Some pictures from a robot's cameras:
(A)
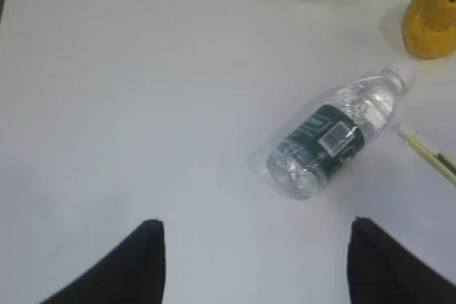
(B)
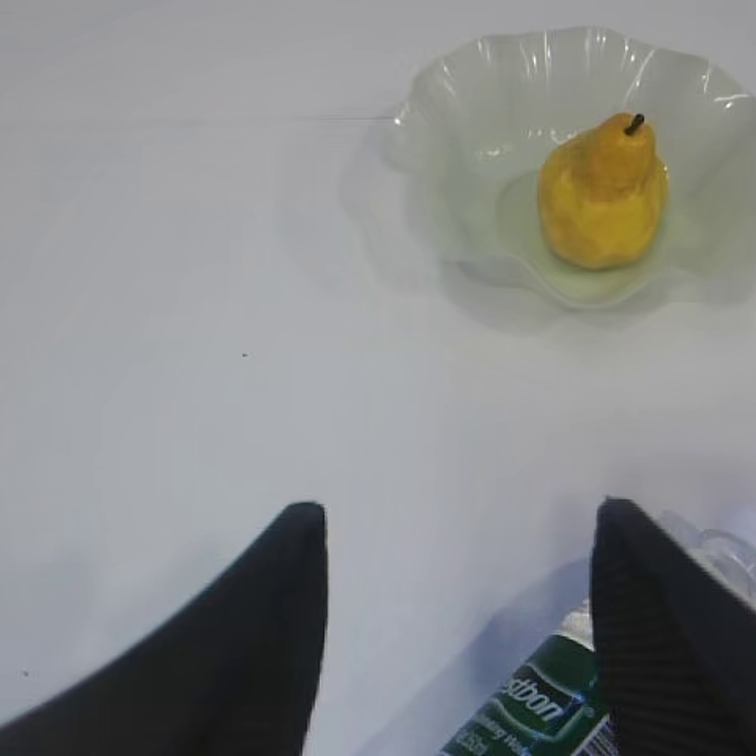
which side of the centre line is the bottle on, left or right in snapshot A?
Right.
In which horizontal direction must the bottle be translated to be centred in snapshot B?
Left.
